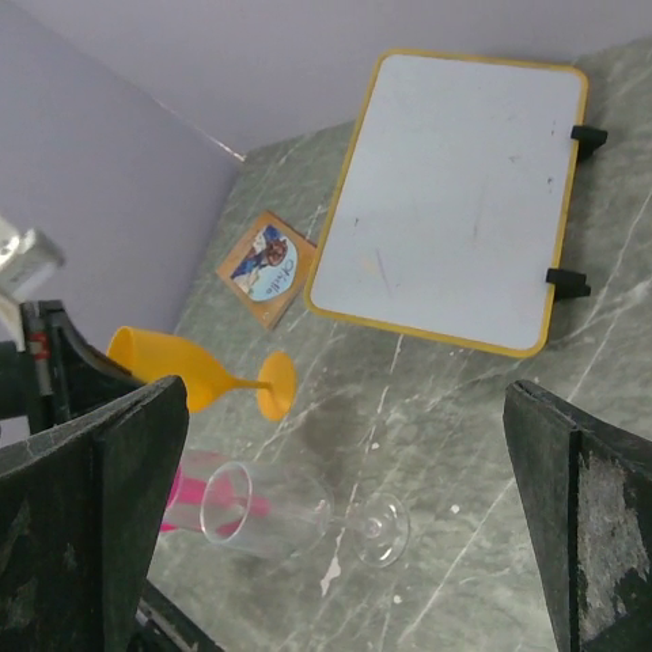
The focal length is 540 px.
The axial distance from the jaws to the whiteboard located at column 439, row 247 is 10.7 inches.
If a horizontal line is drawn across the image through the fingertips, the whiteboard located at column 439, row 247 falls above it.
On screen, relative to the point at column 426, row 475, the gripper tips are higher.
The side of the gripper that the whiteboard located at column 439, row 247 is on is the right.
